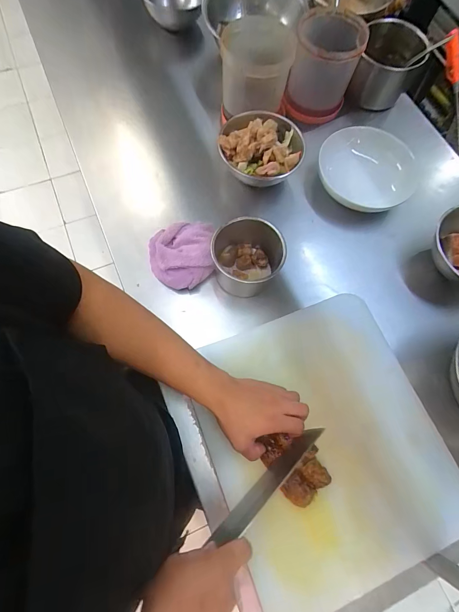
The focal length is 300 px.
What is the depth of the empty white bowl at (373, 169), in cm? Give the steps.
Edges: (318, 169), (417, 170)
Real span ~ 20.5 cm
Apparent span = sqrt((417 - 318)**2 + (170 - 169)**2) = 99 px
Distance from the camera = focal length * real span / apparent span = 300 * 20.5 / 99 = 62.1 cm
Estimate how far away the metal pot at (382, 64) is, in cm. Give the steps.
Edges: (401, 19), (371, 111)
Real span ~ 22.9 cm
Apparent span = sqrt((401 - 371)**2 + (111 - 19)**2) = 97 px
Distance from the camera = focal length * real span / apparent span = 300 * 22.9 / 97 = 70.8 cm
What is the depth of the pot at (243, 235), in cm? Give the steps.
Edges: (247, 216), (247, 298)
Real span ~ 14.6 cm
Apparent span = 298 - 216 = 82 px
Distance from the camera = focal length * real span / apparent span = 300 * 14.6 / 82 = 53.4 cm
